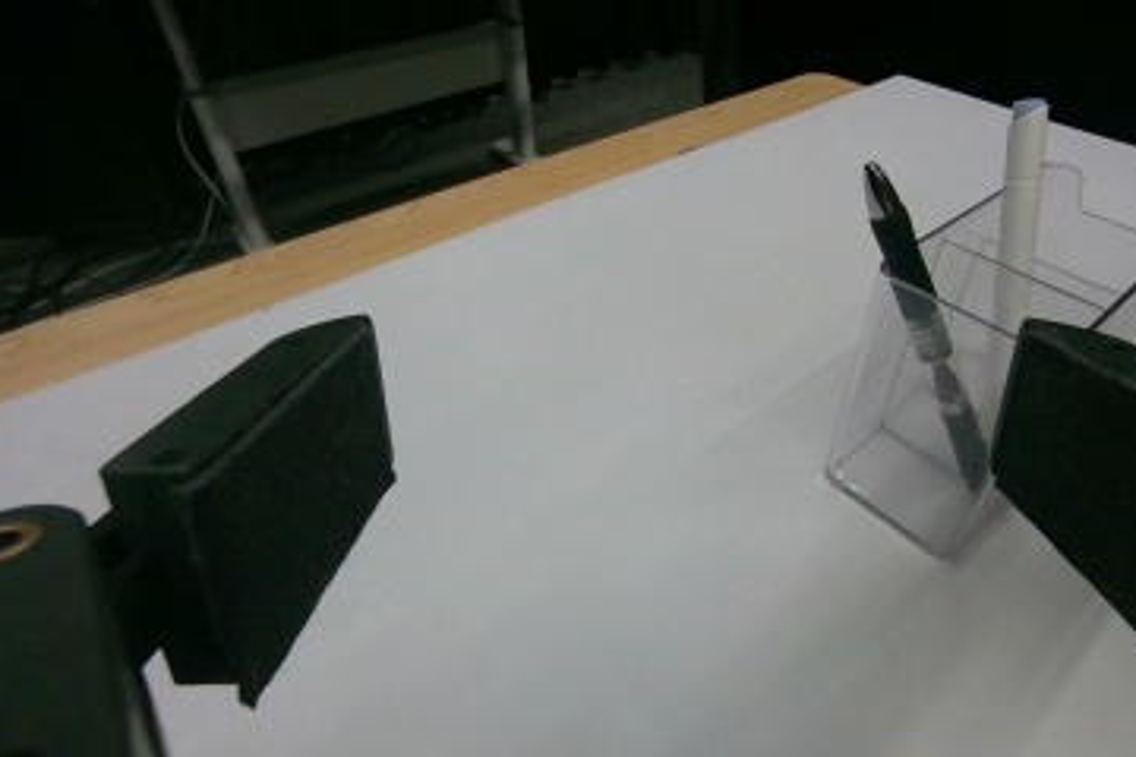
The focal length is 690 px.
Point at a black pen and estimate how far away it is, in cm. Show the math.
Position in the image: (888, 216)
Endpoints: (868, 162), (981, 484)
Size in pixels = √((981 − 868)² + (484 − 162)²) = 341 px
Actual size ≈ 11.3 cm
Distance = focal length × actual size / size in pixels = 690 × 11.3 / 341 = 22.9 cm
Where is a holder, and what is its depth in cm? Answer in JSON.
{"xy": [897, 455], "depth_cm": 25.1}
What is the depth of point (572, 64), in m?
2.502
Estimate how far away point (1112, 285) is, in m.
0.281
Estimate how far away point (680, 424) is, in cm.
31.5
